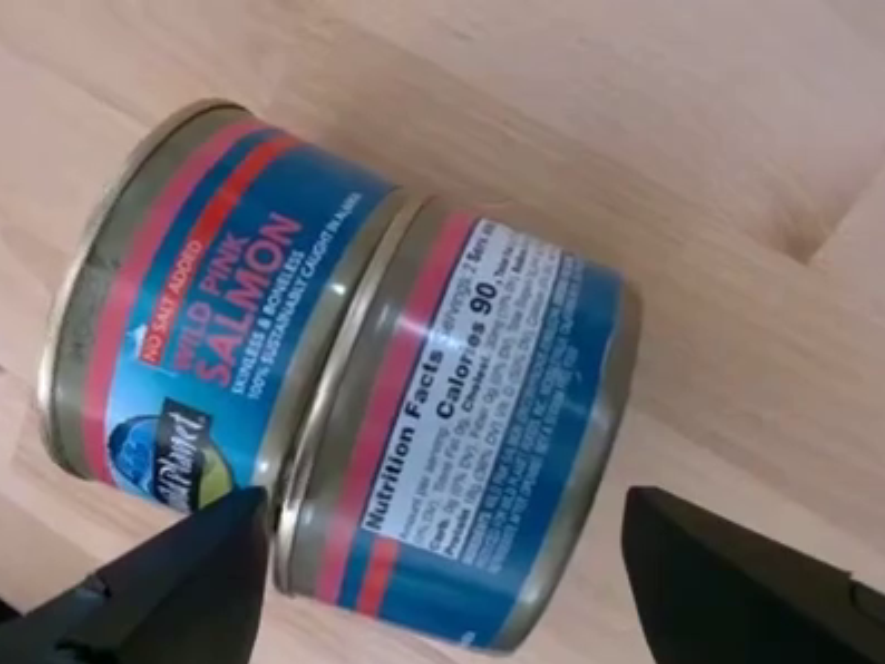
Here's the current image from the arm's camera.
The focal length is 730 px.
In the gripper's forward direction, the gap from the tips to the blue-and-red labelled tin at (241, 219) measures 2.8 cm.
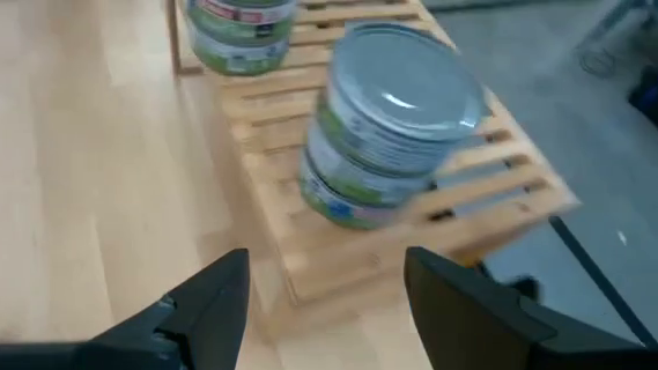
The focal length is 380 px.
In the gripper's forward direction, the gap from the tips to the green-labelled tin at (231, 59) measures 23.1 cm.
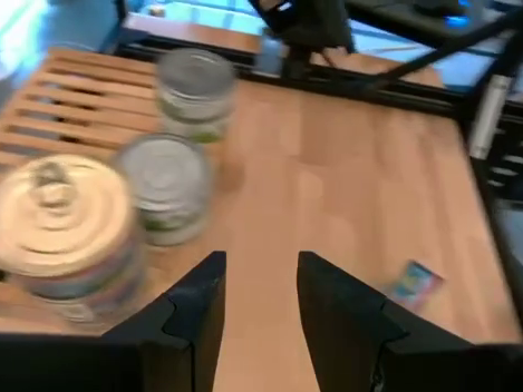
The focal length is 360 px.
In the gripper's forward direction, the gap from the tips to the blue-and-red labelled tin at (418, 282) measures 29.2 cm.
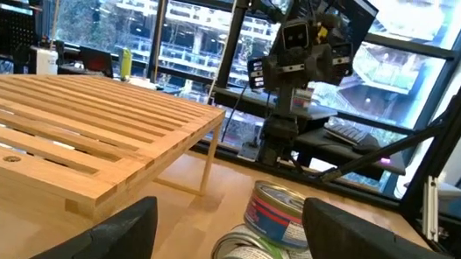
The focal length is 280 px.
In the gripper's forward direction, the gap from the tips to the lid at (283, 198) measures 17.5 cm.
